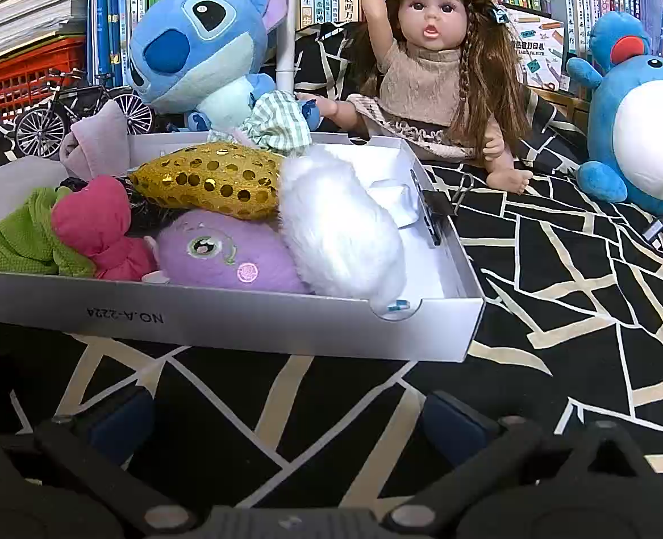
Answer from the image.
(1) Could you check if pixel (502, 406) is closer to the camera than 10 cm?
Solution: no
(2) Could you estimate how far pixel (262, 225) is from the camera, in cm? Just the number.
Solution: 19.7
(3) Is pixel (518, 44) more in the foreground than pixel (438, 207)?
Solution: no
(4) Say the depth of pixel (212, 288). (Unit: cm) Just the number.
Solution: 15.3
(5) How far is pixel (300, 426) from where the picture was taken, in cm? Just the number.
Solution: 14.3
